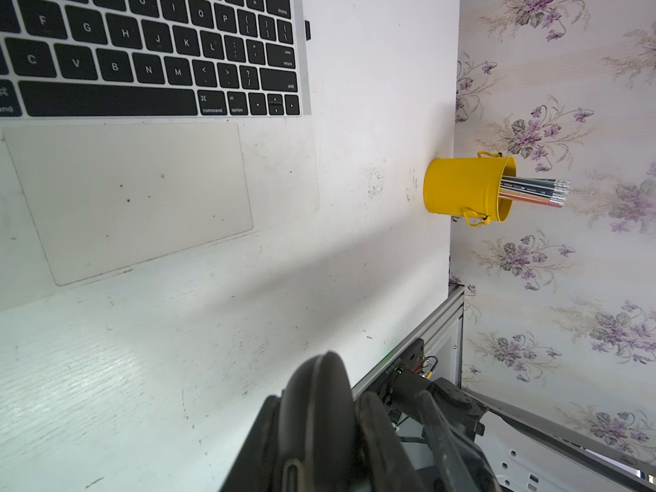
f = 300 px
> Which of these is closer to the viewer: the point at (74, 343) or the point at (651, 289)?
the point at (74, 343)
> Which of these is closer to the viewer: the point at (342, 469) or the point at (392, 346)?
the point at (342, 469)
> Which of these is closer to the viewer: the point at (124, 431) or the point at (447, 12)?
the point at (124, 431)
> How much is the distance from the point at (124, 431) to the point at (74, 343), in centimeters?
around 7.8 cm
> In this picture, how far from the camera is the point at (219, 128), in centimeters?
around 23.4 cm
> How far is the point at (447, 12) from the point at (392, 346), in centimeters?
around 52.1 cm
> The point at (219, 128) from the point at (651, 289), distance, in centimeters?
around 74.6 cm
